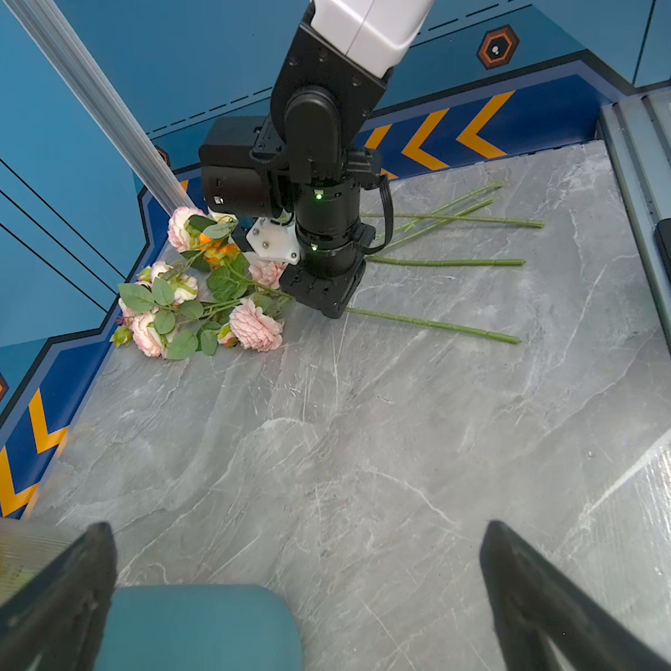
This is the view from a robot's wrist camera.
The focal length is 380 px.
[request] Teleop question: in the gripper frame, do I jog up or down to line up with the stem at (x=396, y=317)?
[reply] Down
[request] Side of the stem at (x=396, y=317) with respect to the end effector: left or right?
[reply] Right
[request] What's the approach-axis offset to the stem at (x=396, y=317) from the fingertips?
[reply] ~339 mm
